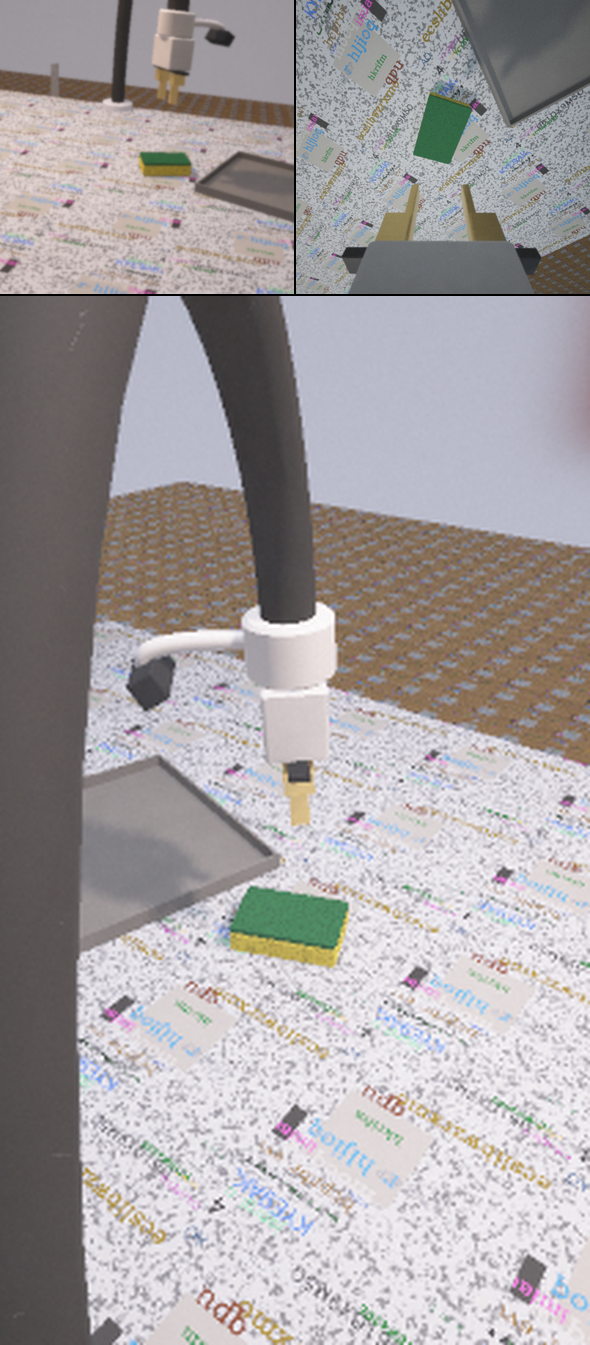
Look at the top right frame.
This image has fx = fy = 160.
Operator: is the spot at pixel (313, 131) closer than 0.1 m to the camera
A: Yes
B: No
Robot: B: No
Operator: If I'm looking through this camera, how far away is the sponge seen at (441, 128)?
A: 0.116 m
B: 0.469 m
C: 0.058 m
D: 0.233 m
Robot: D: 0.233 m
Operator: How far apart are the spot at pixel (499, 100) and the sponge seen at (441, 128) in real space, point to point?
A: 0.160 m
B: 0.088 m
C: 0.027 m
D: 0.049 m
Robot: B: 0.088 m
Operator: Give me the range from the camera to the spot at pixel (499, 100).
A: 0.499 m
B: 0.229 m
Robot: B: 0.229 m
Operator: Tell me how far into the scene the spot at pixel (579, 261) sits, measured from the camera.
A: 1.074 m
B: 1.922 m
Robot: B: 1.922 m
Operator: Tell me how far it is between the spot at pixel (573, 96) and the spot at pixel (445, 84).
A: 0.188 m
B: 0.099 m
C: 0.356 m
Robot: A: 0.188 m
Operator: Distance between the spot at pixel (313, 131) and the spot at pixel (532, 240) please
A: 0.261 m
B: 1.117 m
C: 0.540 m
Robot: C: 0.540 m
